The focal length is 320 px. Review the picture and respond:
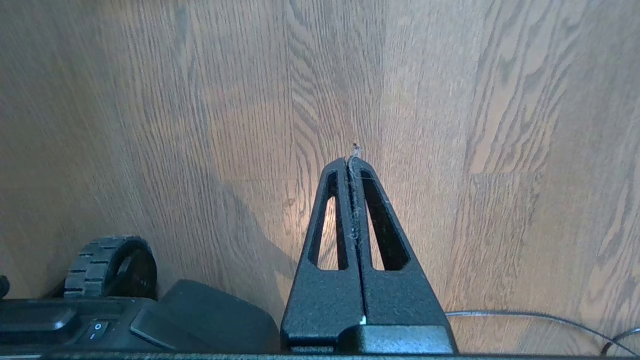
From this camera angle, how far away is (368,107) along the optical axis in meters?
0.439

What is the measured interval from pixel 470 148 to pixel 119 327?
0.481 m

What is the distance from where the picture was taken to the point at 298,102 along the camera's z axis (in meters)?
0.441

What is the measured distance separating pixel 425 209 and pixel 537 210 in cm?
17.3

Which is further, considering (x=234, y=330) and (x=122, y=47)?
(x=234, y=330)

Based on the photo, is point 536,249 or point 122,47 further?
point 536,249

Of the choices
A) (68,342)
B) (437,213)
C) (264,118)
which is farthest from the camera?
(437,213)

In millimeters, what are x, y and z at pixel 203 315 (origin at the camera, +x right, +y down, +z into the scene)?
(-170, 193, 467)

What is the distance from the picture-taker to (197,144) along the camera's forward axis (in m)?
0.468

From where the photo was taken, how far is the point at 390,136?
1.490ft

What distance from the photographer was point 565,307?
0.564m

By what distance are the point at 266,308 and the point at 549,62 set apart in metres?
0.577

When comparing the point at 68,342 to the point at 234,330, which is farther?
the point at 234,330

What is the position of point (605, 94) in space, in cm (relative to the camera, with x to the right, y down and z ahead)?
(38.3, -12.0, 42.8)

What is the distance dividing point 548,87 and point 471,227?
22.3 cm

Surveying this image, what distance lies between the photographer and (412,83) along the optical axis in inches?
16.75

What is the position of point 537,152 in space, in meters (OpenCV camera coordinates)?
(0.312, -0.044, 0.458)

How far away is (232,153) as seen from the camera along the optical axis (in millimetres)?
472

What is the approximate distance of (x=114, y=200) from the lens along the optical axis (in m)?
0.507

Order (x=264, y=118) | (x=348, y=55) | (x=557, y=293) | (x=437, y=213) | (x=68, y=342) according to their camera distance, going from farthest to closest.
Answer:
(x=557, y=293)
(x=437, y=213)
(x=264, y=118)
(x=348, y=55)
(x=68, y=342)

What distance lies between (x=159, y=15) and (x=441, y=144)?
0.410 meters

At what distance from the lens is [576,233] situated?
509mm

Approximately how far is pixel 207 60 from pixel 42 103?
24.7 cm
